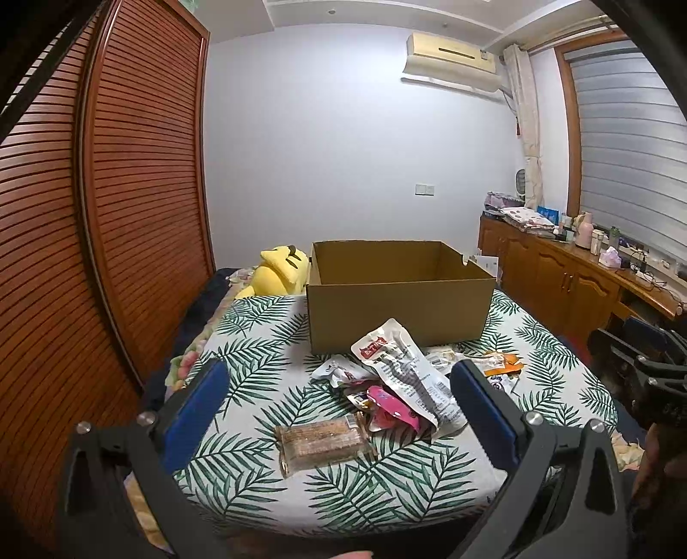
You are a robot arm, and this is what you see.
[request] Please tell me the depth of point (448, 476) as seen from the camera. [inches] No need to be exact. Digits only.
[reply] 8
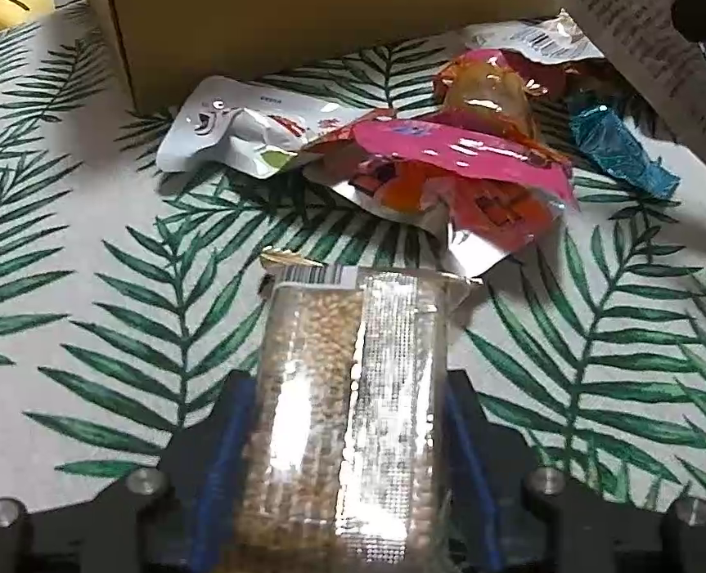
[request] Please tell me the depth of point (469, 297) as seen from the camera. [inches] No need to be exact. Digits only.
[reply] 6
